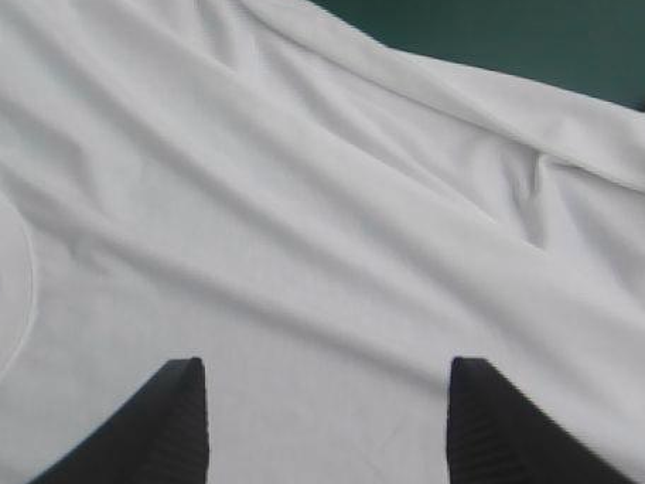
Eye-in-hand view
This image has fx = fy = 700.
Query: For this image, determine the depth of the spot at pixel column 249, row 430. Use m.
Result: 0.379 metres.
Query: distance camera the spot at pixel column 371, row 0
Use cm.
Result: Its depth is about 47.0 centimetres.
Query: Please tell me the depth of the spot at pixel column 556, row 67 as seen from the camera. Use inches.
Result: About 17.9 inches.
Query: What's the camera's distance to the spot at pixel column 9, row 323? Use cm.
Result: 39.2 centimetres.
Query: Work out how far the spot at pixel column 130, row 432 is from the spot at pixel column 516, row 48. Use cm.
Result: Close to 42.6 centimetres.
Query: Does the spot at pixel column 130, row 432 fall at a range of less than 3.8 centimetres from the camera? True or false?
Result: false
